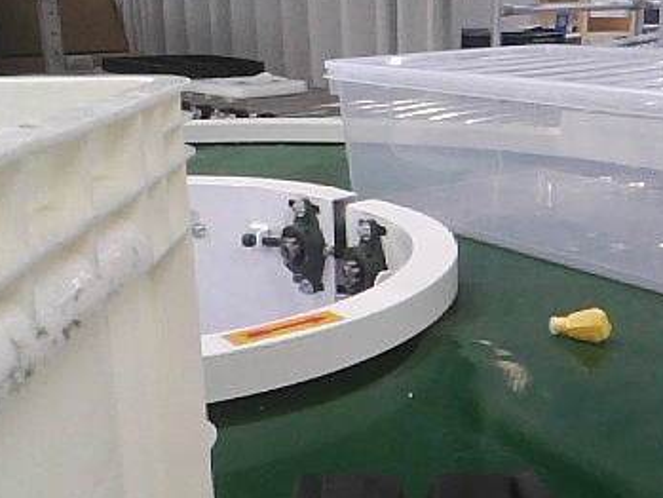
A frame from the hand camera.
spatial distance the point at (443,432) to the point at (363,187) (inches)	22.4
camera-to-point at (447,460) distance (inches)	20.6
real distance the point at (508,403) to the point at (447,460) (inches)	3.2
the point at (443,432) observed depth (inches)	21.8
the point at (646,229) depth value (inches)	30.4
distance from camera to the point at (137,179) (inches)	11.3
